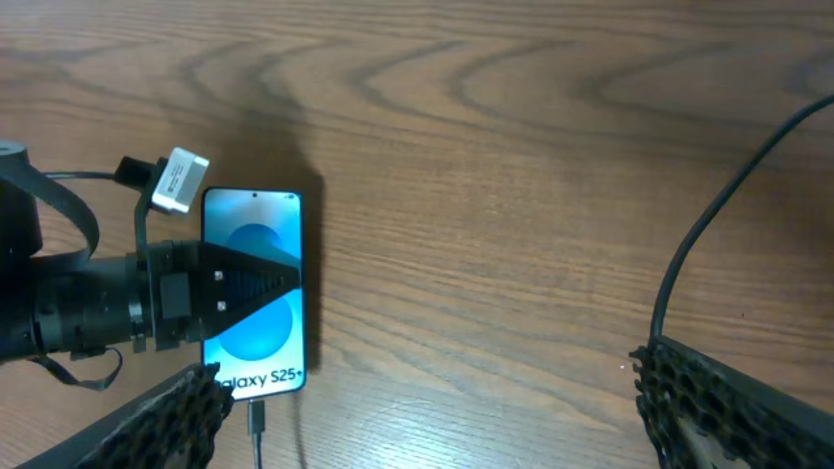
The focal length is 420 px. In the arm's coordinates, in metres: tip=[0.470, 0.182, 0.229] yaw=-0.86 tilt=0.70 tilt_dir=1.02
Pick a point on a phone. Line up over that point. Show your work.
Phone: at (253, 223)
Where the gripper would land: (493, 349)
Offset right in the picture: about -0.176 m
Offset up in the picture: about 0.093 m
Picture right, in the arm's axes = (cos(yaw), sin(yaw)) = (cos(-0.86), sin(-0.86)) = (0.652, -0.758)
Picture up, in the arm's axes = (-sin(yaw), cos(yaw)) = (0.758, 0.652)
Move = offset right * picture right + offset up * picture up = -0.176 * (0.652, -0.758) + 0.093 * (0.758, 0.652) = (-0.044, 0.194) m
Goal = tip + move = (0.470, 0.182) + (-0.044, 0.194) = (0.426, 0.376) m
Length of the move = sqrt((-0.044)^2 + 0.194^2) = 0.199 m
Already lined up (within 0.02 m)? 0.199 >= 0.02, so no
